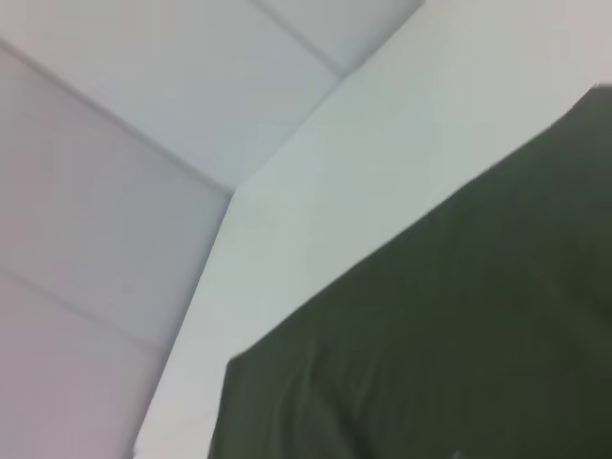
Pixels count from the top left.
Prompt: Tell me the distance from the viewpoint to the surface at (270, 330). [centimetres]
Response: Approx. 67.9 centimetres

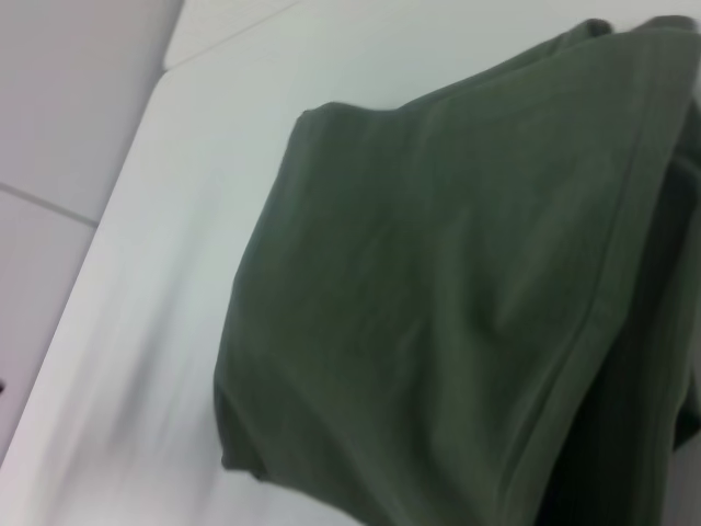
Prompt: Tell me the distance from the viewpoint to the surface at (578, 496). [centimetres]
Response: Approx. 22.5 centimetres

